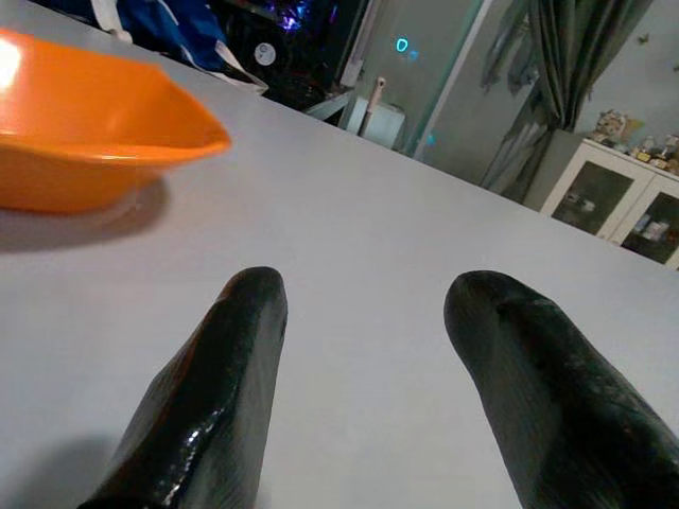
(1) Is the distance from the camera to pixel [557, 321] smaller than the distance from the camera to pixel [403, 453]? Answer yes or no.
Solution: yes
(2) Guess how far pixel [399, 468] is from the lens. (in m)
Solution: 0.138
(3) From this vantage point, how far off is pixel [48, 303] in m?
Solution: 0.148
(4) What is the distance between pixel [46, 382] and pixel [104, 203], measured point to point in m?
Solution: 0.112
(5) Find the distance between pixel [46, 382] and the camera. (in m)
Solution: 0.122
(6) How far apart, point to point, are pixel [48, 303] and pixel [558, 320] in m?
Solution: 0.157
(7) Any idea how far pixel [403, 453] is from pixel [399, 468] in m?
Solution: 0.007
